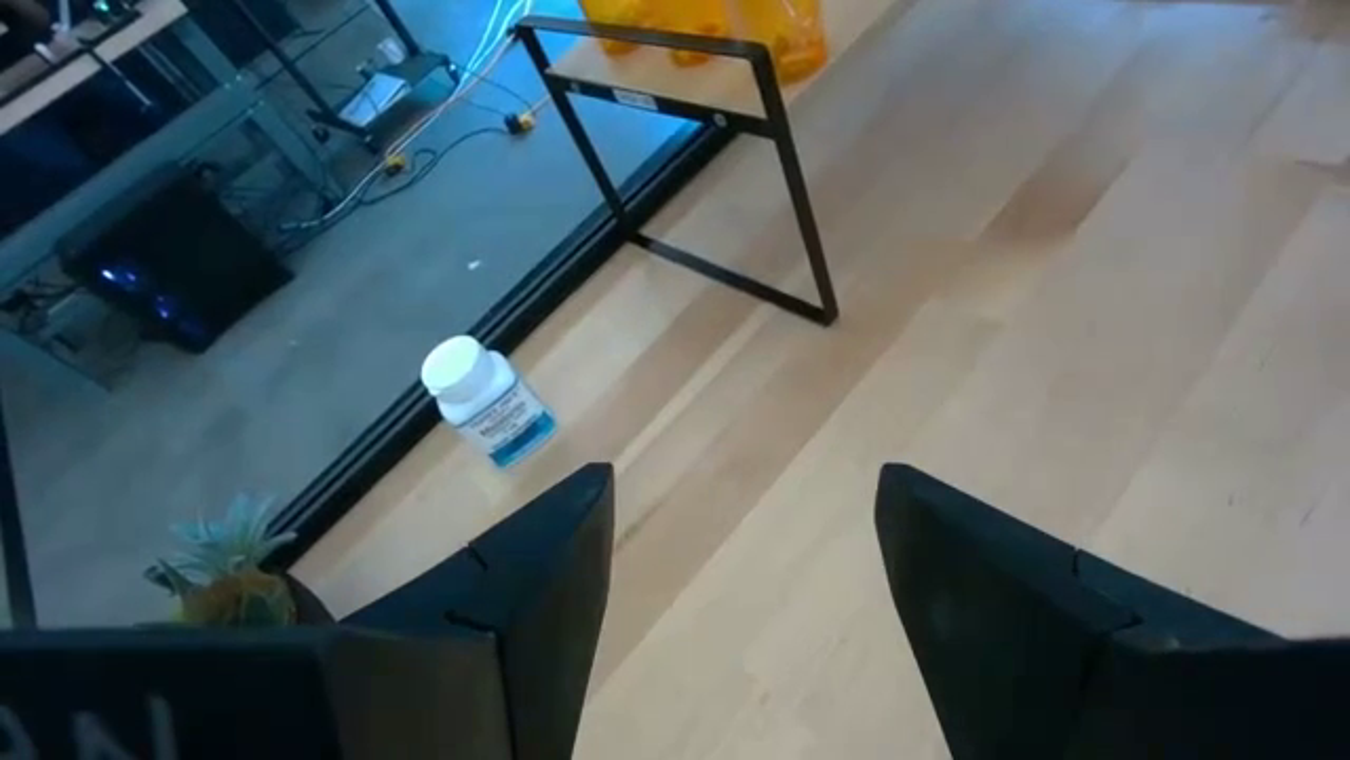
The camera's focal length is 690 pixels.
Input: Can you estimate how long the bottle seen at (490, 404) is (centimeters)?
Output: Estimated 9.0 cm.
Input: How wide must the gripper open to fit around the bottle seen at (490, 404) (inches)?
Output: Best guess: 1.9 in.
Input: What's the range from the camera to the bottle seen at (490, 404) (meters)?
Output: Estimated at 0.412 m.
